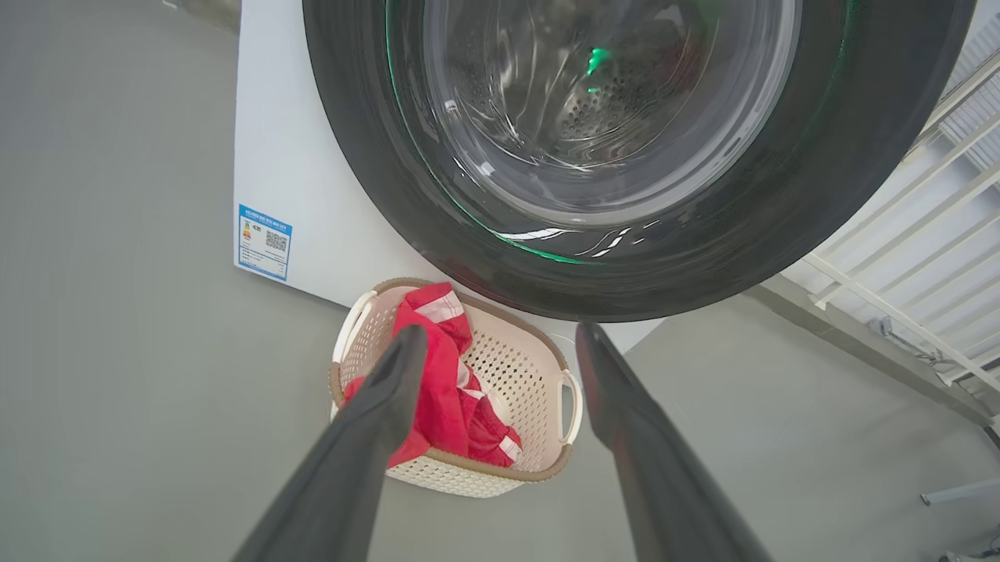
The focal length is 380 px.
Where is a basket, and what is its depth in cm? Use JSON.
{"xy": [516, 360], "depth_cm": 60.7}
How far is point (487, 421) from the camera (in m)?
0.542
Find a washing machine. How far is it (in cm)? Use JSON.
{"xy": [591, 157], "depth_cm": 42.8}
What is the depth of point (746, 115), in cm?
35.5
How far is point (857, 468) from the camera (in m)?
1.053
